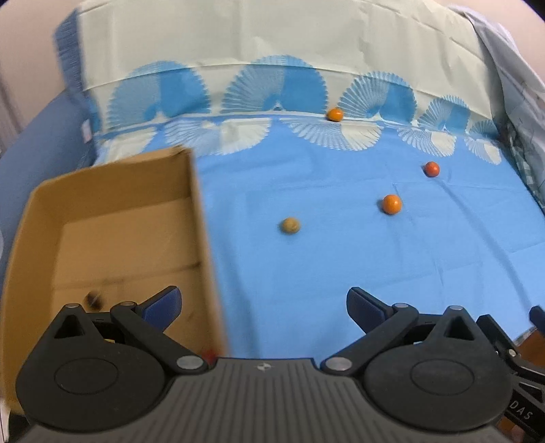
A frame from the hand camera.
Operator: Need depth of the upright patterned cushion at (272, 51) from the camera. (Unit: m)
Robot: 0.476 m
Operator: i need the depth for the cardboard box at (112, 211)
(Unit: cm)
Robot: 37.3 cm
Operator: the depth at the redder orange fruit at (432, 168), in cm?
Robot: 49.1 cm
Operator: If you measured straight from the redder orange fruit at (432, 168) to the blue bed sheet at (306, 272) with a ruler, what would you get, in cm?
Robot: 41.0 cm
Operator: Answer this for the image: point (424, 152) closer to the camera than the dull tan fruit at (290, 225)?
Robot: no
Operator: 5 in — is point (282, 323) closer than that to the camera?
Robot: no
